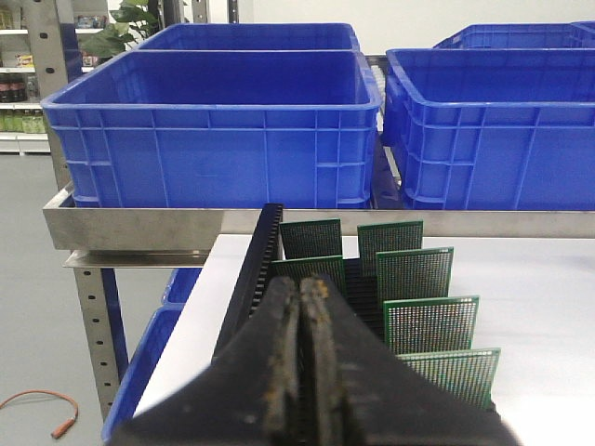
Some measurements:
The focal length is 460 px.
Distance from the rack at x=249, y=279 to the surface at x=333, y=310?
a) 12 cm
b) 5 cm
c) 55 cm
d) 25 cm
d)
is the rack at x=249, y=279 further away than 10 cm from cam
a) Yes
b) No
a)
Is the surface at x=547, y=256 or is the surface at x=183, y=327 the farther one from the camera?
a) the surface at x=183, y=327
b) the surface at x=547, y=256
b)
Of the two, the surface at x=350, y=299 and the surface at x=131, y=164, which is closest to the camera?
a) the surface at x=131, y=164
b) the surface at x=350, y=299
b)
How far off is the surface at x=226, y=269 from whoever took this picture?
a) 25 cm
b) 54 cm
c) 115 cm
b)
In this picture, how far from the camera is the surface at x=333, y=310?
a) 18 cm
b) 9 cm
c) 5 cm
b)
